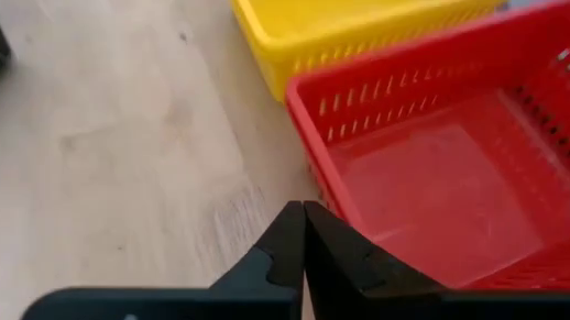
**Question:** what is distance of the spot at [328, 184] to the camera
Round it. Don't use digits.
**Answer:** thirteen centimetres

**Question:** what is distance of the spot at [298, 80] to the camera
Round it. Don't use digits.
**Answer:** fifteen centimetres

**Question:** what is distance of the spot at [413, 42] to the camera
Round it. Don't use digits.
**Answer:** sixteen centimetres

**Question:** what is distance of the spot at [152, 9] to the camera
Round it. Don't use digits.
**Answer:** twenty-four centimetres

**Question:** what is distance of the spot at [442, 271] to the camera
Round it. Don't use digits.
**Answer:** seventeen centimetres

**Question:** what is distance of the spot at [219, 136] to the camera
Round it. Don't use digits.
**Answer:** twenty centimetres

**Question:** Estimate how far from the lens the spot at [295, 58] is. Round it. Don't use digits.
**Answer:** sixteen centimetres

